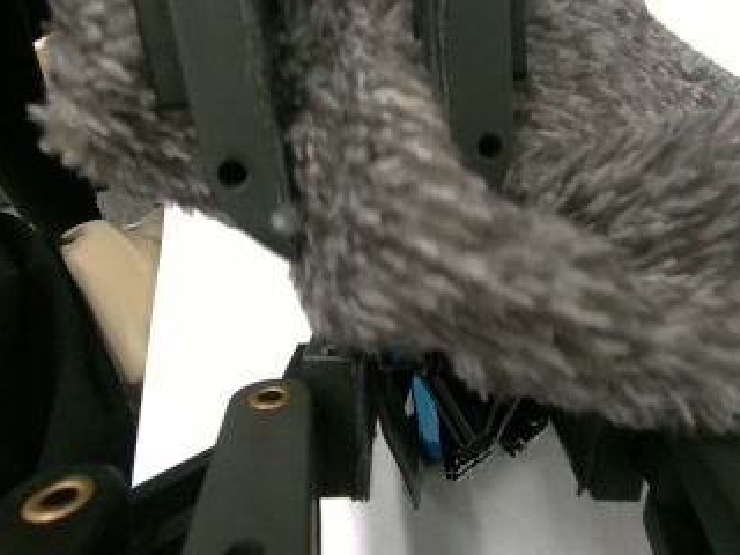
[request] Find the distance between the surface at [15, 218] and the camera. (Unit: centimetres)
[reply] 32.1 centimetres
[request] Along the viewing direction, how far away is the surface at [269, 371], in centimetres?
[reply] 14.5 centimetres
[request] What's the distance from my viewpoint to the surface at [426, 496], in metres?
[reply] 0.121 metres
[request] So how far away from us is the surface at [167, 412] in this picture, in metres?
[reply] 0.143 metres
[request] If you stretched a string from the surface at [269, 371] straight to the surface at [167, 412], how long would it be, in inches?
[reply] 1.2 inches
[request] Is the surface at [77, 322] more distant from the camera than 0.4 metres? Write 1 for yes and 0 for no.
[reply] 0
